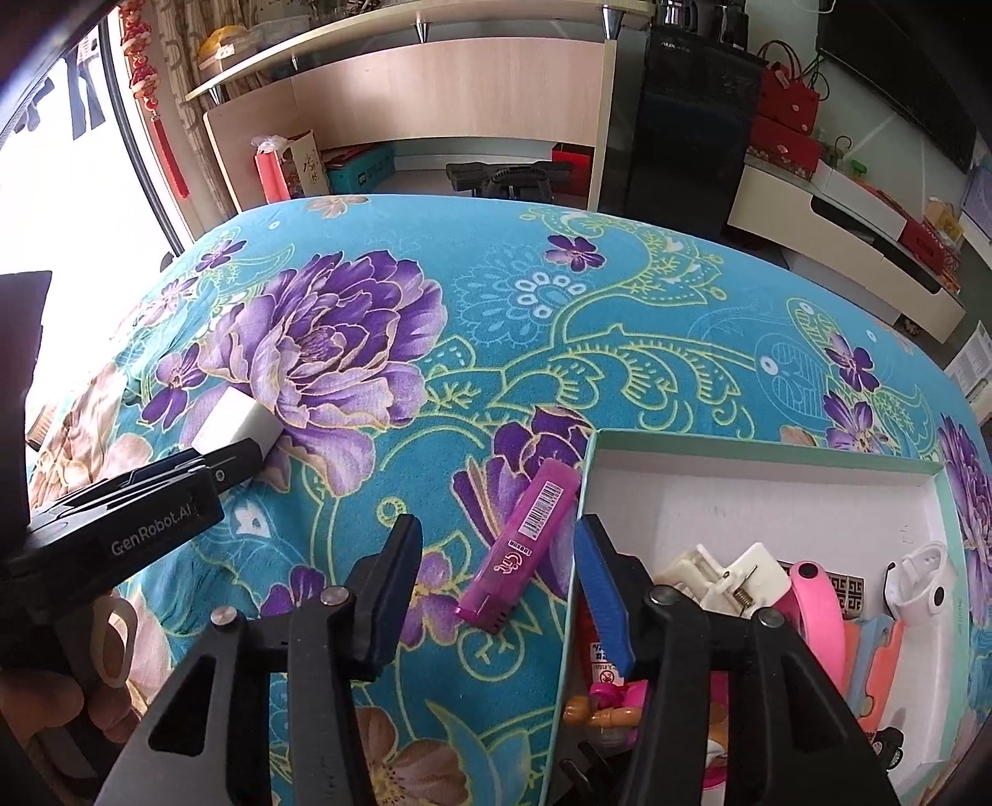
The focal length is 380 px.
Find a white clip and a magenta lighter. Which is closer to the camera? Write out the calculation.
White clip: at (752, 583), depth ~ 9.9 cm
Magenta lighter: at (528, 532), depth ~ 15.0 cm
Comparison: 9.9 < 15.0
Closer to the camera: white clip
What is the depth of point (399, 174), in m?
1.37
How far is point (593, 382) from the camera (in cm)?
19.8
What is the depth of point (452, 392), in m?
0.20
